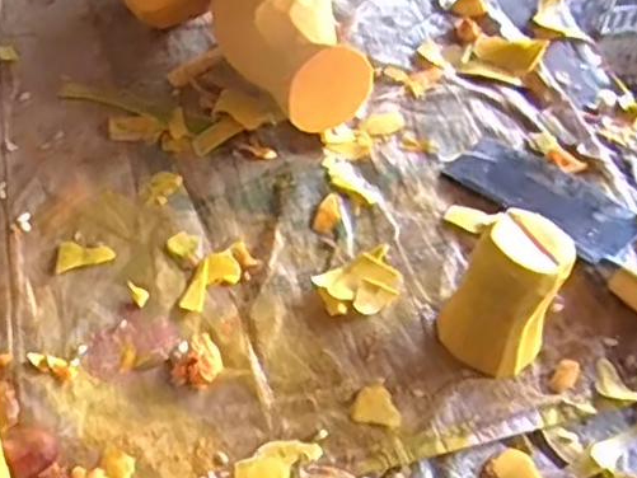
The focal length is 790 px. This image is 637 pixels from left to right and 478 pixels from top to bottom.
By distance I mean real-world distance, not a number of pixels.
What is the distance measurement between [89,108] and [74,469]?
0.401 m

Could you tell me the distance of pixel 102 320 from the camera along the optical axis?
63.6 cm

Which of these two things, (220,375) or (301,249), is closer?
(220,375)

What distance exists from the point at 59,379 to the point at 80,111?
318 millimetres

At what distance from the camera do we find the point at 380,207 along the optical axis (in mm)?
740

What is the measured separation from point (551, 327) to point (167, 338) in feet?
1.024

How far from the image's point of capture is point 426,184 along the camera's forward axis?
0.765m

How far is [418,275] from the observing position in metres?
0.695

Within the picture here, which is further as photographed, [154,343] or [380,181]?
[380,181]

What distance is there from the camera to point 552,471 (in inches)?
22.90

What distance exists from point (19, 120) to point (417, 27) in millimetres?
448

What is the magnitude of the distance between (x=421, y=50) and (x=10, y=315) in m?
0.518

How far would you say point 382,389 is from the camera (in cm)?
61.3

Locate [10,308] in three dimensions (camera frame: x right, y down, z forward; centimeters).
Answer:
(-25.5, 5.7, 64.1)

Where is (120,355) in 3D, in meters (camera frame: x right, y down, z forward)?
(-0.157, 0.092, 0.616)

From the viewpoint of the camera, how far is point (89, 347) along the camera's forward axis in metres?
0.618

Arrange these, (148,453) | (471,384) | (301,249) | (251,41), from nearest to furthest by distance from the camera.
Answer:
(148,453), (471,384), (301,249), (251,41)

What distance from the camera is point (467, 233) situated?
721 millimetres

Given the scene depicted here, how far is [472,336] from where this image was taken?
622mm

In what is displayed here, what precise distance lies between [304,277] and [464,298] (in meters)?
0.140

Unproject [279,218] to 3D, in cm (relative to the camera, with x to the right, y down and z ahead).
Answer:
(-3.7, -1.9, 72.4)

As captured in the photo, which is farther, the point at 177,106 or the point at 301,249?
the point at 177,106

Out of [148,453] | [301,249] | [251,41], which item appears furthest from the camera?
[251,41]
